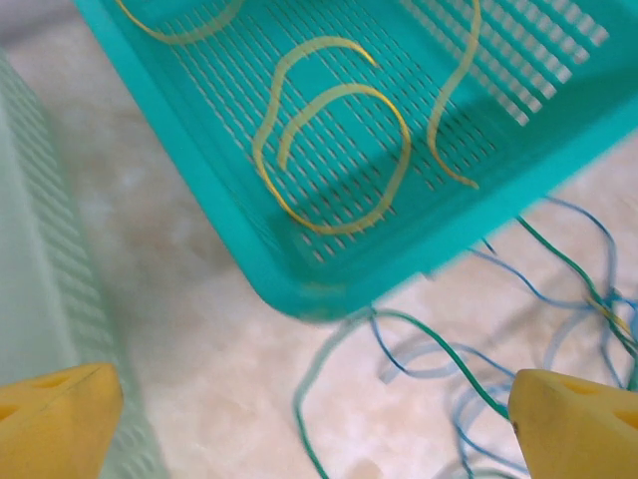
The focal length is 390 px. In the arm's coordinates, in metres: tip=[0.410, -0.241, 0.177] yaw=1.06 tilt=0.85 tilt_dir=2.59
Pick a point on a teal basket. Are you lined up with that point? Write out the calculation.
Teal basket: at (545, 99)
Spot straight below the gripper: (303, 397)
Error right in the picture ≈ 0.163 m
Error up in the picture ≈ 0.191 m
Picture right, in the arm's axes = (cos(yaw), sin(yaw)) = (cos(1.06), sin(1.06)) = (0.489, 0.872)
Picture up, in the arm's axes = (-sin(yaw), cos(yaw)) = (-0.872, 0.489)
Move = error right · picture right + error up · picture up = 0.163 · (0.489, 0.872) + 0.191 · (-0.872, 0.489) = (-0.087, 0.236) m
New position = tip + move = (0.410, -0.241) + (-0.087, 0.236) = (0.323, -0.005) m
Length of the move = √((-0.087)² + 0.236²) = 0.252 m
Lined up (within 0.02 m)? 0.252 ≥ 0.02, so no
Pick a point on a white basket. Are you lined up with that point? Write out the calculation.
White basket: at (56, 326)
Spot straight below the gripper: (303, 397)
Error right in the picture ≈ -0.111 m
Error up in the picture ≈ 0.026 m
Picture right, in the arm's axes = (cos(yaw), sin(yaw)) = (cos(1.06), sin(1.06)) = (0.489, 0.872)
Picture up, in the arm's axes = (-sin(yaw), cos(yaw)) = (-0.872, 0.489)
Move = error right · picture right + error up · picture up = -0.111 · (0.489, 0.872) + 0.026 · (-0.872, 0.489) = (-0.077, -0.084) m
New position = tip + move = (0.410, -0.241) + (-0.077, -0.084) = (0.333, -0.325) m
Length of the move = √((-0.077)² + (-0.084)²) = 0.114 m
Lined up (within 0.02 m)? 0.114 ≥ 0.02, so no
